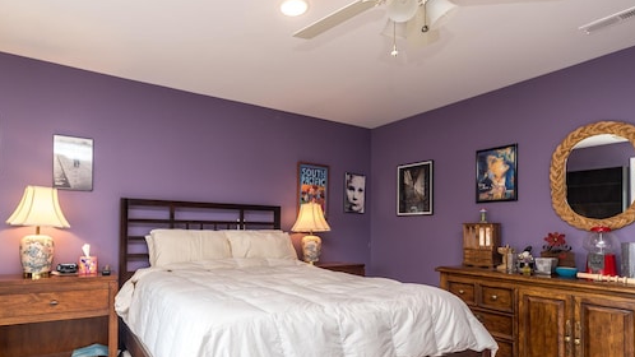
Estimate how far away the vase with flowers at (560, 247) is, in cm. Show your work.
Endpoints: (558, 232), (558, 266)
Real size ≈ 28.4 cm
Size in pixels = 266 - 232 = 34 px
Focal length ≈ 380 px
Depth = focal length × real size / size in pixels = 380 × 28.4 / 34 = 317.4 cm
